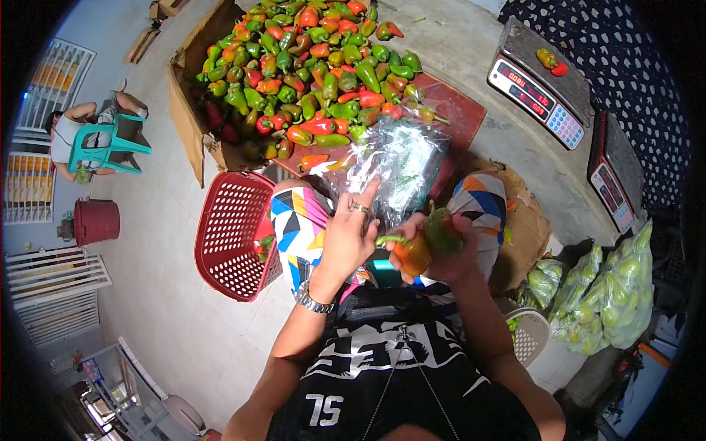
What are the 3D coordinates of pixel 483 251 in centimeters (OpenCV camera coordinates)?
(25.6, 6.3, 38.5)

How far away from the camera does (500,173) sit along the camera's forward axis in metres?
0.661

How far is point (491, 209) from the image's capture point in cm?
38.1

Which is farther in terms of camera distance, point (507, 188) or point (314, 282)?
point (507, 188)

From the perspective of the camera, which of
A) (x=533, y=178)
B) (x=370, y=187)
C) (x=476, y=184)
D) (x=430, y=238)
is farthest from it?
(x=533, y=178)

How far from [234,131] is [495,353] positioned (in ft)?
2.522

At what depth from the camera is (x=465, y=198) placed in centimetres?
40.7

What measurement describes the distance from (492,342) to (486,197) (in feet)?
0.892

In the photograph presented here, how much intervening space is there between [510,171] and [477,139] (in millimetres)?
165

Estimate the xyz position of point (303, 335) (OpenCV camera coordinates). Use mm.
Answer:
(-84, 201, 350)

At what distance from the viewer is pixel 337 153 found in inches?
22.16

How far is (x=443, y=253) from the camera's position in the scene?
0.309m

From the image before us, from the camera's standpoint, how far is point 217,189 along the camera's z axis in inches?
26.47

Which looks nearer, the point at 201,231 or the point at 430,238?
the point at 430,238

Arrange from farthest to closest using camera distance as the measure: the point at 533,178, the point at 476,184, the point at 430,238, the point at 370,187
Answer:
the point at 533,178
the point at 476,184
the point at 370,187
the point at 430,238

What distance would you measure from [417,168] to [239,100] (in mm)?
471

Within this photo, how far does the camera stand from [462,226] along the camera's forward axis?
27.6 cm

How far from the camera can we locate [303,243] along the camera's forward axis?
431 millimetres

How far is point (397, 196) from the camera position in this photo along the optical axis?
0.531 meters

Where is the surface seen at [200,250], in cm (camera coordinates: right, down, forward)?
(-55.2, 11.6, 69.2)

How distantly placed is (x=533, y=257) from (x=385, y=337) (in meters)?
0.752

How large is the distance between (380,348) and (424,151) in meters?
0.433

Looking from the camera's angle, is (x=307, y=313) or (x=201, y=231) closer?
(x=307, y=313)
